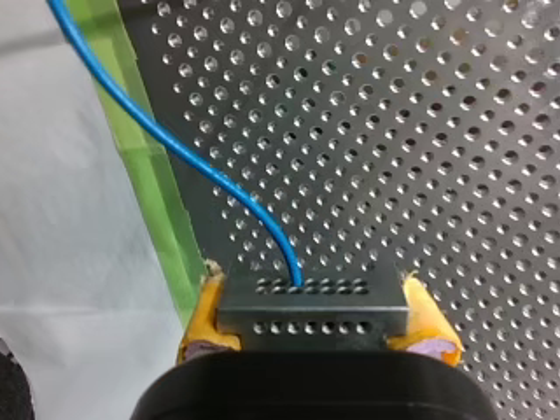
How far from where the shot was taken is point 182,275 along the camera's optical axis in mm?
459

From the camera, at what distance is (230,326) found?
11.2 cm

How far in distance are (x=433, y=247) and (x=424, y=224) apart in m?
0.02

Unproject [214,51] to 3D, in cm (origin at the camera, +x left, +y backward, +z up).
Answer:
(4.4, -35.9, 10.6)

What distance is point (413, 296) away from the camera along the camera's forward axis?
0.12m

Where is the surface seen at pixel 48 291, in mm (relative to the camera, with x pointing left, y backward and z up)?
(233, -541, -82)

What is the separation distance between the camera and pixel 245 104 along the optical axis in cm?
37.0

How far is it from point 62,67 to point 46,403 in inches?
16.69

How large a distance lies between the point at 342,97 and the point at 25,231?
0.34 metres

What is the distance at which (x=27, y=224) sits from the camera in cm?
50.2

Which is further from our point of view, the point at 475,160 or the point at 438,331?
the point at 475,160

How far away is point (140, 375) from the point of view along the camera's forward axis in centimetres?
54.1

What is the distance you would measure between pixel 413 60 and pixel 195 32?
0.14 metres

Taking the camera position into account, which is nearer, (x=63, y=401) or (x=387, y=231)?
(x=387, y=231)

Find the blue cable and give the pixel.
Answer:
(184, 153)

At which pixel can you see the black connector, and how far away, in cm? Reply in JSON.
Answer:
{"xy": [312, 307], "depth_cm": 10.9}

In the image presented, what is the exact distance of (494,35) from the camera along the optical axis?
0.31 m

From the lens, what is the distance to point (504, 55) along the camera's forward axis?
0.31 m

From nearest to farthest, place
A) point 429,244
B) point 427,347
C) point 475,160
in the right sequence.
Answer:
point 427,347
point 475,160
point 429,244
